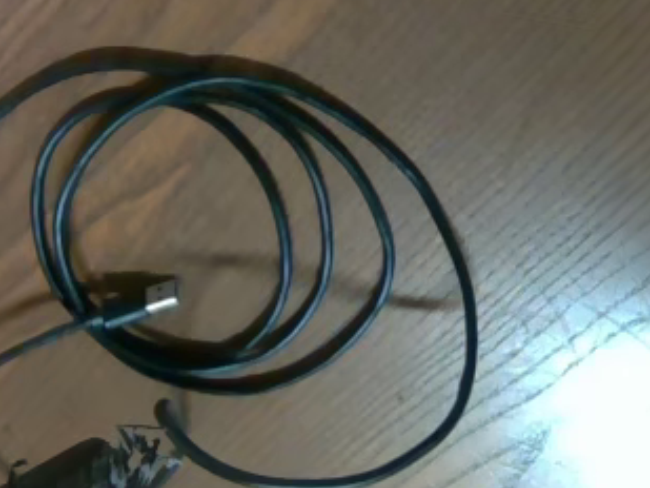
- From the camera, how far is the spot at pixel (547, 472)? No need to be exact. Spell it out.
- Twenty-eight centimetres.
- Camera-to-spot at pixel (17, 402) range? No need to be exact. Spell it out.
- Thirty-four centimetres.
- The spot at pixel (53, 289) — depth? No need to be exact. Spell it out.
- Thirty-two centimetres.
- What depth does the camera see the spot at pixel (19, 436) at? No need to be exact. Spell it out.
- Thirty-five centimetres.
- How much distance separates the camera from the spot at pixel (83, 66)? No need to be exact. Spell it out.
- Twenty-nine centimetres.
- At what distance from the camera does the spot at pixel (5, 148) appear? No need to be exact. Spell it out.
- Thirty-one centimetres.
